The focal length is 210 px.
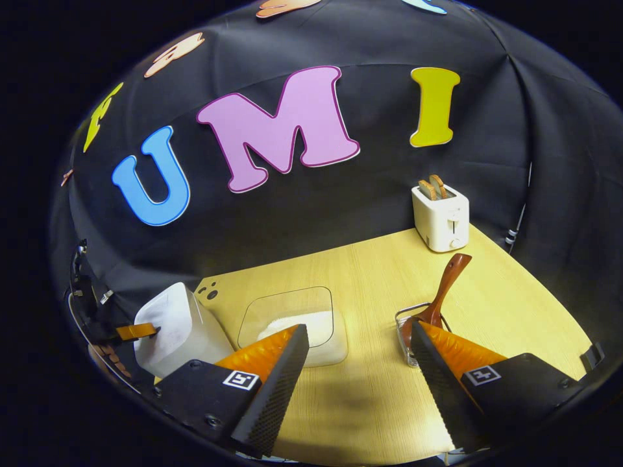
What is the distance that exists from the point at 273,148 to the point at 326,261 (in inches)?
16.58

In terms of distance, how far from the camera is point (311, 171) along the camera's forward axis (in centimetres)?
52.2

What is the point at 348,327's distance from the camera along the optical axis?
411 mm

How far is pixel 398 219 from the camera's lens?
2.171ft

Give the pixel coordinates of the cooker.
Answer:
[178,331]

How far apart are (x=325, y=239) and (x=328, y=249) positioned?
0.169 ft

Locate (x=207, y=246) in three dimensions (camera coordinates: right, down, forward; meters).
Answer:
(-0.362, 0.046, 0.663)

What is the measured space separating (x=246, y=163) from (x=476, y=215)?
2.552ft

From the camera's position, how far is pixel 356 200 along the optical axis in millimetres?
603

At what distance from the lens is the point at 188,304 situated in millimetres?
356

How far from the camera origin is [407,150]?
0.50 m

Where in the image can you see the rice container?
(294, 321)

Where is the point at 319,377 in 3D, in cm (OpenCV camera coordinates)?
(-0.1, 31.3, 31.3)

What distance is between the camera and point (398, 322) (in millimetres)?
287

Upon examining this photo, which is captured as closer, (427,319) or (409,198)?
(427,319)

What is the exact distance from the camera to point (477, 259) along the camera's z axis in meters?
0.43

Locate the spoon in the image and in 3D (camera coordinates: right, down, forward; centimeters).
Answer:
(444, 288), at (19.2, 9.4, 25.4)

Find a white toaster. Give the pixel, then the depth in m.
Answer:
[442,215], 0.451 m

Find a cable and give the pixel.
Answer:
(518,217)

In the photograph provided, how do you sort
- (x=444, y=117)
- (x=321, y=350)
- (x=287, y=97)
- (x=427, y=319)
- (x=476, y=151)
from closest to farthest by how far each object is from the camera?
1. (x=427, y=319)
2. (x=321, y=350)
3. (x=287, y=97)
4. (x=444, y=117)
5. (x=476, y=151)

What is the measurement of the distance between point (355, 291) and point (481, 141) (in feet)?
2.18

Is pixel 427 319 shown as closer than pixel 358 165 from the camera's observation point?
Yes
